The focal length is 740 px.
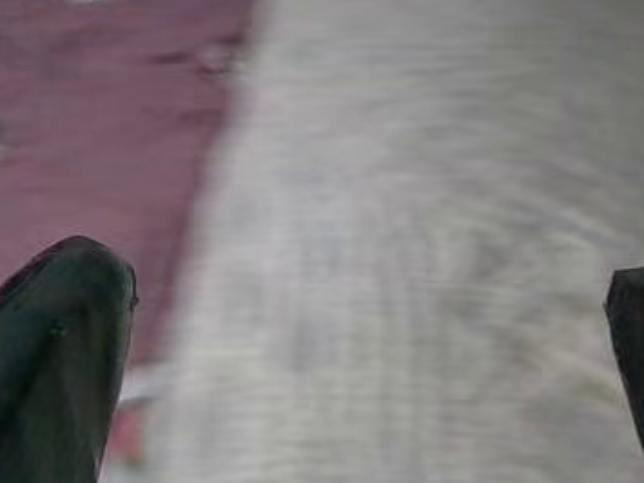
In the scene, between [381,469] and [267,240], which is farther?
[267,240]

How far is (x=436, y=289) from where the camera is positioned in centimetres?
71.8

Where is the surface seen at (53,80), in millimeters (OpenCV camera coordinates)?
(-344, -205, 944)

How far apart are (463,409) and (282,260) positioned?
23.3 cm

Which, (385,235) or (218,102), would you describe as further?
(218,102)

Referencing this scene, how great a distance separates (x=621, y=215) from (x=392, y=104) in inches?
12.78

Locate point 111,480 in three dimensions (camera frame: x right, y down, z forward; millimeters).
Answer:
(-149, 169, 520)

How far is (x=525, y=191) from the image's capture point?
0.849 m

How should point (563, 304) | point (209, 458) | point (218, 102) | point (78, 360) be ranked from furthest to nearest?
point (218, 102), point (563, 304), point (209, 458), point (78, 360)

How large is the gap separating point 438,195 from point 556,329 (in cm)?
21.7

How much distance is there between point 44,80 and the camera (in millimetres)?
944

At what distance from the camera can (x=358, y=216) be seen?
2.614ft

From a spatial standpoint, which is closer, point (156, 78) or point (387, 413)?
point (387, 413)

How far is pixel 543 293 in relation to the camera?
722 mm

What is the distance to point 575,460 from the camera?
576mm

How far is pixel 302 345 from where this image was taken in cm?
65.2

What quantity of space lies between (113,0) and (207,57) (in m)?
0.236

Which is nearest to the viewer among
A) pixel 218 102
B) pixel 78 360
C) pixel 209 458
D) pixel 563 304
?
pixel 78 360

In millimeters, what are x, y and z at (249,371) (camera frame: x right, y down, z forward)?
(-62, 110, 626)

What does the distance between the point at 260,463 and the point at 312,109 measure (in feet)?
1.730

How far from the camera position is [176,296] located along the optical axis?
687 mm

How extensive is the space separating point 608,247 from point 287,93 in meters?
0.454

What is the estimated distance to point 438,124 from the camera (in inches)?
37.44
